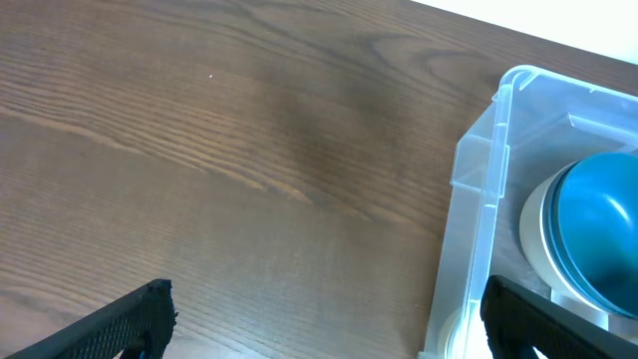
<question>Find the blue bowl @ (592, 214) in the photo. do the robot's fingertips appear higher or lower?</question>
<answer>lower</answer>
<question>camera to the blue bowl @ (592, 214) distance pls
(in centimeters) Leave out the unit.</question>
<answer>38.0</answer>
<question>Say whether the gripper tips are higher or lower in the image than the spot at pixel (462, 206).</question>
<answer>lower</answer>
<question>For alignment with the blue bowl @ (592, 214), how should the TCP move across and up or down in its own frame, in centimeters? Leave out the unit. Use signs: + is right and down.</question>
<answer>+32.2, +13.2</answer>
